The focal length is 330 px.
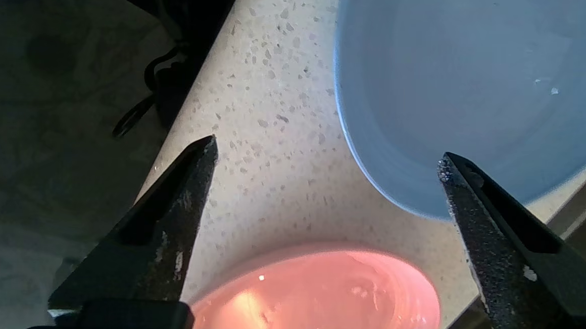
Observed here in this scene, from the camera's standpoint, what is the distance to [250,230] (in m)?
0.195

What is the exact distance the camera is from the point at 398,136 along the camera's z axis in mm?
190

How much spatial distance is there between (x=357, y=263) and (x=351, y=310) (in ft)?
0.197

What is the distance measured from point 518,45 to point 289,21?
0.135 metres

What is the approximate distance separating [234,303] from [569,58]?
256 millimetres

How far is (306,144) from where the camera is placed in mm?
182

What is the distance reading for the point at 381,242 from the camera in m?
0.225

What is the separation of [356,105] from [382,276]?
12.2cm

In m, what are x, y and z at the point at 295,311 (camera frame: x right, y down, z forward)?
(0.002, 0.105, 0.232)

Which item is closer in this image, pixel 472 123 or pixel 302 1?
pixel 302 1

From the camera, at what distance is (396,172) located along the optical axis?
0.191 m

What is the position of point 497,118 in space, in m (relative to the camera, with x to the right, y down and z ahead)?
(0.130, -0.029, 0.204)

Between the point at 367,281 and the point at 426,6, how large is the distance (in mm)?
172

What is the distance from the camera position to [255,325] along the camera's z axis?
0.713 ft

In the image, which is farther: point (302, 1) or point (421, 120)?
point (421, 120)

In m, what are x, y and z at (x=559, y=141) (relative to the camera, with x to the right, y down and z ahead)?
(0.187, -0.016, 0.224)

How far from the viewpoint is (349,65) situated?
0.534 ft

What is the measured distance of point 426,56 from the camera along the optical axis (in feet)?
0.573

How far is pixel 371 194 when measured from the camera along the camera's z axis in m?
0.205

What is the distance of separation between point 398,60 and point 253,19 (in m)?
0.077
